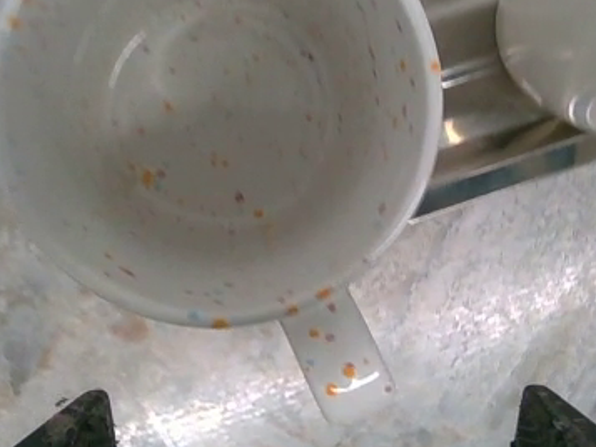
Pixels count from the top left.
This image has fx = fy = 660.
What's the distance to the speckled cup seen at (x=207, y=97) from the camera position? Answer in millimeters.
218 mm

Estimate, in the real 3D scene, the distance from the spot at (x=493, y=261) to the speckled cup seen at (x=207, y=97). Answer in millimeters.
117 mm

What's the camera's distance to the spot at (x=423, y=22)? Answer in millimeters.
128 mm

Who is nearer to the camera, the spot at (x=234, y=252) or the spot at (x=147, y=147)?
the spot at (x=234, y=252)

What's the depth to the spot at (x=284, y=204)? Answer in millimeters.
216 mm

From the camera's point of view, is the spot at (x=418, y=167) more than 200 mm away?
nope

